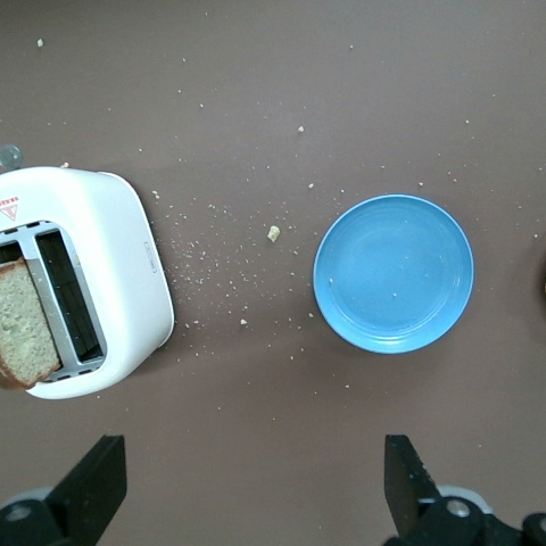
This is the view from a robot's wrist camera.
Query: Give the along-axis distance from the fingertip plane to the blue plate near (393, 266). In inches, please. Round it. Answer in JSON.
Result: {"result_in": 16}
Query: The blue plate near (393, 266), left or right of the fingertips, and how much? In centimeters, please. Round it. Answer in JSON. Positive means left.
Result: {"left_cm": -15}
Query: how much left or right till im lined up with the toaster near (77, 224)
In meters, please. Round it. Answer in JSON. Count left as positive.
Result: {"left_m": 0.18}
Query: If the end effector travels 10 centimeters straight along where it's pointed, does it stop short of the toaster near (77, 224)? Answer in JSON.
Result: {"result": true}
